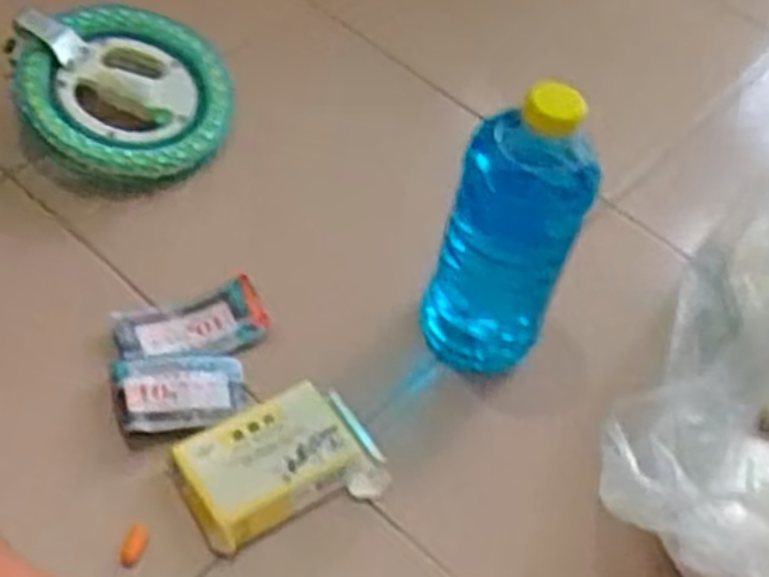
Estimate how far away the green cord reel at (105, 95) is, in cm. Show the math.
Edges: (12, 91), (234, 91)
True span ≈ 20.5 cm
Span in pixels = 234 - 12 = 222 px
Focal length ≈ 1040 px
Distance from the camera = focal length * true span / span in pixels = 1040 * 20.5 / 222 = 96.0 cm
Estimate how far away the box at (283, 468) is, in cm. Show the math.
Edges: (188, 510), (357, 420)
True span ≈ 14.0 cm
Span in pixels = sqrt((357 - 188)^2 + (510 - 420)^2) = 191 px
Distance from the camera = focal length * true span / span in pixels = 1040 * 14.0 / 191 = 76.2 cm
